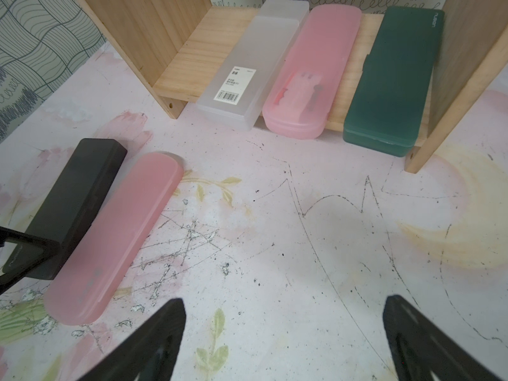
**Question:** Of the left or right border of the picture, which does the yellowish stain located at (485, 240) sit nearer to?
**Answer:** Right

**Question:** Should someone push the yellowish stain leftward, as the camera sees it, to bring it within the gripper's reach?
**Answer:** Yes

